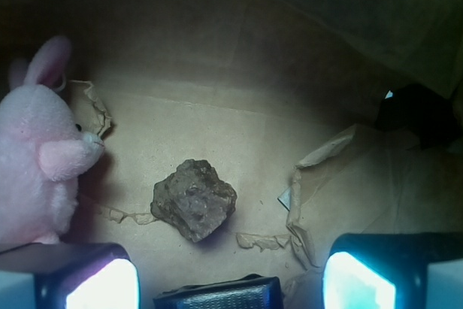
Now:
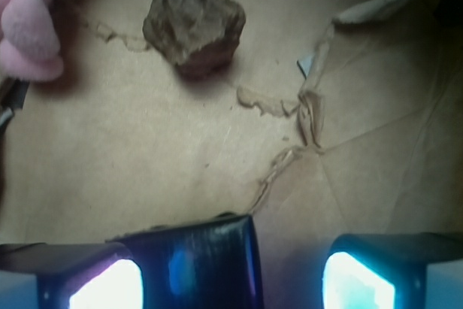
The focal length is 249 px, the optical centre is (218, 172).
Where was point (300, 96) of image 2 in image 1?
[288, 227]
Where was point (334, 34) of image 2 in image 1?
[300, 175]
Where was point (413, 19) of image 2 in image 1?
[358, 139]
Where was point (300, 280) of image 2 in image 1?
out of view
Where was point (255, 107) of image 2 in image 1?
[255, 246]
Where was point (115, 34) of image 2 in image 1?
[126, 215]
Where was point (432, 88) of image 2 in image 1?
[392, 188]
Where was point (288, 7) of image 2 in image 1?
[258, 157]
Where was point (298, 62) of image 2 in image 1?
[278, 198]
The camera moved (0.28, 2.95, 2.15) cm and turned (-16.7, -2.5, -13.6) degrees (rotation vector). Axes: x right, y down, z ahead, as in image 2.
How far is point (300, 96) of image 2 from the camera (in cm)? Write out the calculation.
In image 1: (288, 227)
Lens distortion: small
With the camera's turn undone = (288, 227) rotated by (16.7, 2.5, 13.6) degrees = (291, 170)
Shift in y = 170 - 96 = 74 px
Pixels from centre = 170 - 172 = -2 px
Depth = (focal length * move down - pixels from centre * move ahead) / shift = (249 * 2.95 - (-2) * 2.15) / 74 = (734.55 - (-4.3)) / 74 = 738.85 / 74 = 10.0 cm
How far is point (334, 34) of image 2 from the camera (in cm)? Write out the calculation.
In image 1: (300, 175)
Lens distortion: too large to triangulate
Depth by eye ~ 8.9 cm
